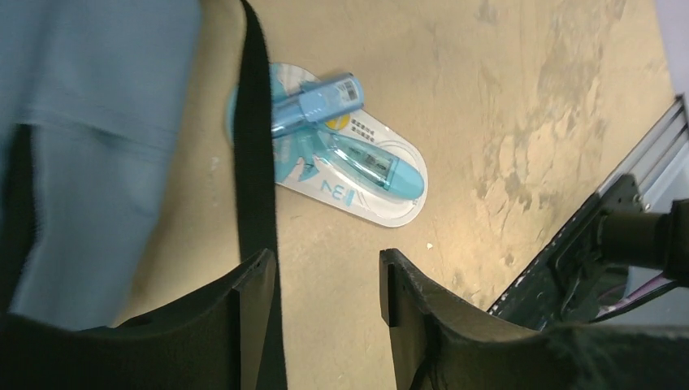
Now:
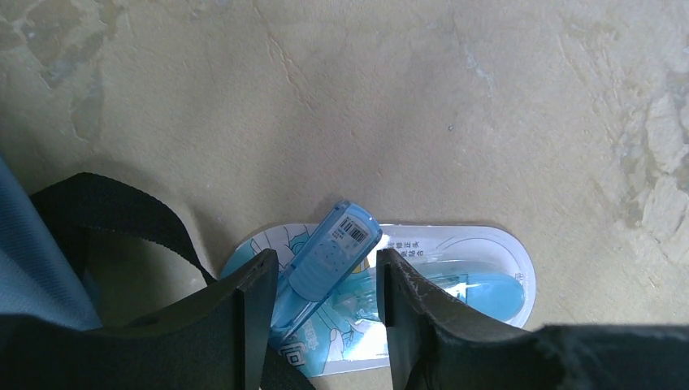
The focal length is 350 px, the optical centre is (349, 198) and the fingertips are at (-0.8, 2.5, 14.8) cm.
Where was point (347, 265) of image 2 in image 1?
[338, 109]
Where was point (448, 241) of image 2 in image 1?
[390, 142]
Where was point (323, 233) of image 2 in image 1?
[332, 83]
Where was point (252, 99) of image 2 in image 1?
out of view
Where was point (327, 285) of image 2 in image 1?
[319, 114]
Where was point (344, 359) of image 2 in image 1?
[299, 181]
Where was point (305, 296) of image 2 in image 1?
[304, 112]
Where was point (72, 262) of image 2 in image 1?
out of view
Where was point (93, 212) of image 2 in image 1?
out of view
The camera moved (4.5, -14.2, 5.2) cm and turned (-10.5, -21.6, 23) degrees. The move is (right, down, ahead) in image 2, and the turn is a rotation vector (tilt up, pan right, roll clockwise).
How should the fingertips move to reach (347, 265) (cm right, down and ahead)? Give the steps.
Match in image 1: (338, 109)
Lens distortion: small
With the camera's turn undone = (338, 109) rotated by (10.5, 21.6, -23) degrees = (422, 17)
Shift in y = 17 − 265 = -248 px
Pixels from centre = 17 − 198 = -181 px
Depth = (focal length × move down − pixels from centre × move ahead) / shift = (350 × (-14.2) − (-181) × 5.2) / (-248) = (-4970 − (-941.2)) / (-248) = -4028.8 / (-248) = 16.2 cm
Right of the camera = (x − centre x) × depth / focal length = (347 − 349) × 16.2 / 350 = -0.1 cm
Down from the camera = (y − centre y) × depth / focal length = (265 − 198) × 16.2 / 350 = 3.1 cm
Offset = (right, down, depth) − fingertips = (-0.1, 3.1, 16.2) − (-0.8, 2.5, 14.8) = (0.7, 0.6, 1.4) cm
Would closing now pinch that exact spot? maybe
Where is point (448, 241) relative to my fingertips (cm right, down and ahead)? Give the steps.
Match in image 1: (390, 142)
Lens distortion: small
With the camera's turn undone = (390, 142) rotated by (10.5, 21.6, -23) degrees = (494, 21)
Shift in y = 21 − 241 = -220 px
Pixels from centre = 21 − 198 = -177 px
Depth = (focal length × move down − pixels from centre × move ahead) / shift = (350 × (-14.2) − (-177) × 5.2) / (-220) = (-4970 − (-920.4)) / (-220) = -4049.6 / (-220) = 18.4 cm
Right of the camera = (x − centre x) × depth / focal length = (448 − 349) × 18.4 / 350 = 5.2 cm
Down from the camera = (y − centre y) × depth / focal length = (241 − 198) × 18.4 / 350 = 2.3 cm
Offset = (right, down, depth) − fingertips = (5.2, 2.3, 18.4) − (-0.8, 2.5, 14.8) = (6.0, -0.2, 3.6) cm
Would closing now pinch that exact spot? no
